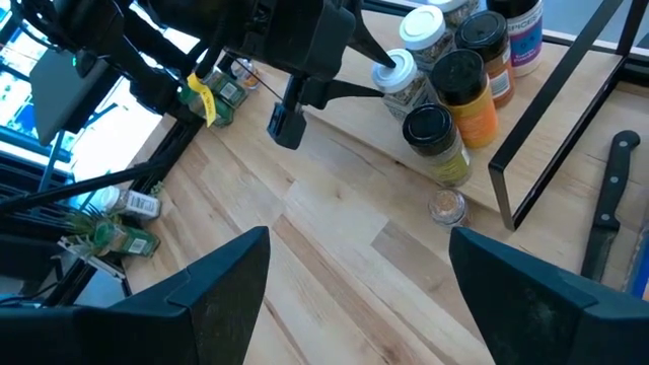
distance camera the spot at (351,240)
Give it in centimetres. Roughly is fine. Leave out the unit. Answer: 46
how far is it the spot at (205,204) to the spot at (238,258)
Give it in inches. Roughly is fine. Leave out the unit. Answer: 24
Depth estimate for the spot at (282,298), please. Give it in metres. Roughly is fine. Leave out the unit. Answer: 0.48
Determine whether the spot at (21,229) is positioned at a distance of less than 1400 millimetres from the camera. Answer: yes
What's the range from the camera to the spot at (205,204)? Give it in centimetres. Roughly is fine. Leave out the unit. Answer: 65
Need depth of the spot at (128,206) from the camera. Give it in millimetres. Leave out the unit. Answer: 667
